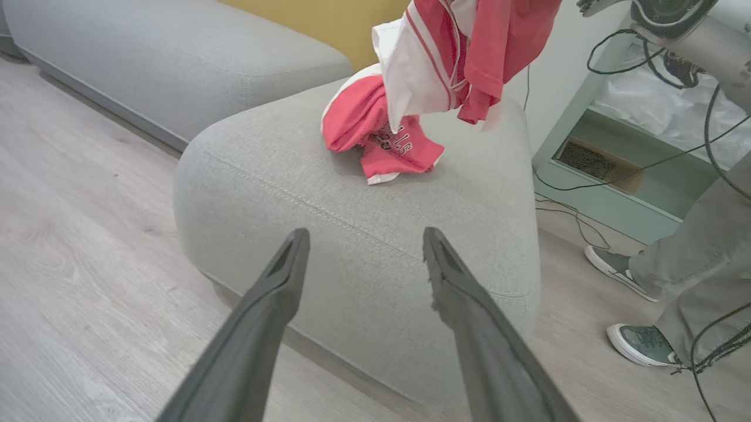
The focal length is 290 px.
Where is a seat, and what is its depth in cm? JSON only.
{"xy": [352, 194], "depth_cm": 36.1}
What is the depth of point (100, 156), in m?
0.780
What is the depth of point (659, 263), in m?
0.861
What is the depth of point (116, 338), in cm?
46.7
